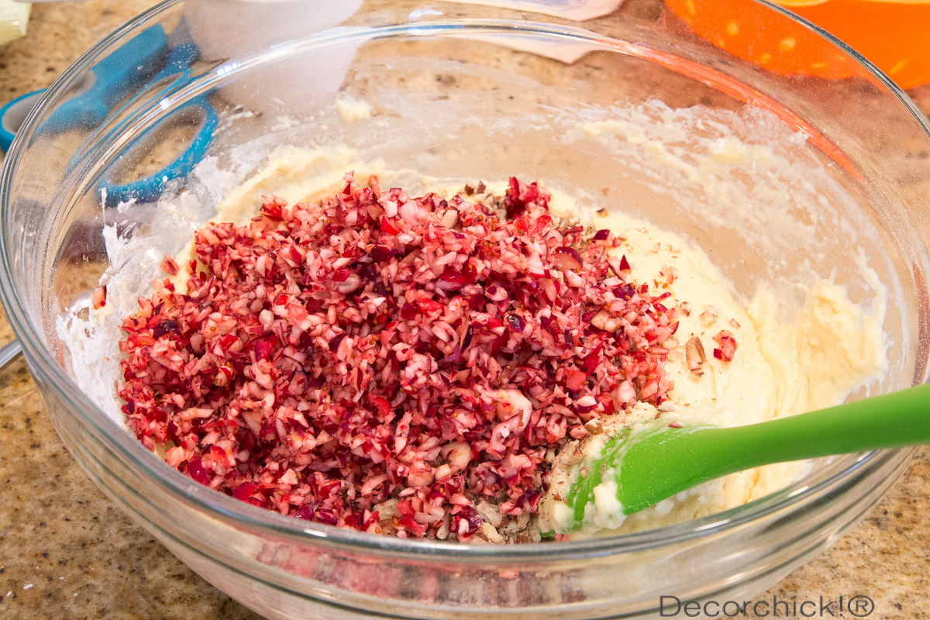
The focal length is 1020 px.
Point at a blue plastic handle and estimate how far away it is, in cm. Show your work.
Location: (111, 82)
Endpoints: (53, 132), (163, 33)
Size in pixels = sqrt((163 - 53)**2 + (132 - 33)**2) = 148 px
Actual size ~ 4.3 cm
Distance = focal length * actual size / size in pixels = 1020 * 4.3 / 148 = 29.6 cm
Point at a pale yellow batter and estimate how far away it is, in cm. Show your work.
Location: (698, 297)
Endpoints: (218, 213), (849, 391)
Size in pixels = sqrt((849 - 218)**2 + (391 - 213)**2) = 656 px
Actual size ~ 19.2 cm
Distance = focal length * actual size / size in pixels = 1020 * 19.2 / 656 = 29.9 cm
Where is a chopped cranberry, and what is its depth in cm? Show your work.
Location: (391, 356)
Endpoints: (122, 384), (726, 332)
Size in pixels = sqrt((726 - 122)**2 + (384 - 332)**2) = 606 px
Actual size ~ 16.0 cm
Distance = focal length * actual size / size in pixels = 1020 * 16.0 / 606 = 26.9 cm
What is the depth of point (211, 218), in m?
0.32
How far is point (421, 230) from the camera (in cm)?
27.5
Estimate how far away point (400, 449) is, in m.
0.26
